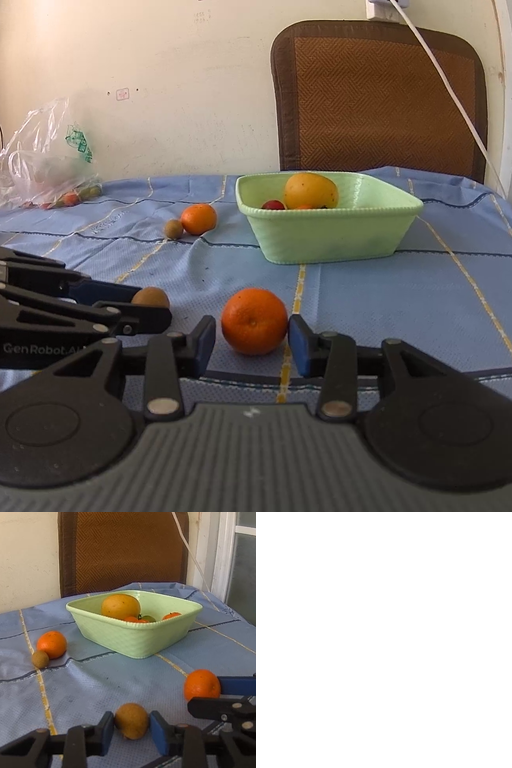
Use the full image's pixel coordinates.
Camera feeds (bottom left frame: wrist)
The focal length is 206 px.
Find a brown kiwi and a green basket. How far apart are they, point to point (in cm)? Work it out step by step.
Brown kiwi: at (131, 721), depth ≈ 14.6 cm
Green basket: at (137, 639), depth ≈ 24.0 cm
Gap across the image ≈ 7.3 cm
Depth gap = 24.0 − 14.6 = 9.4 cm
Distance = √(gap across the image² + depth gap²) = √(7.3² + 9.4²) = 11.9 cm
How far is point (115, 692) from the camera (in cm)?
20.7
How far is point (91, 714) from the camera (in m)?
0.18
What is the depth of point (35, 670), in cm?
23.2
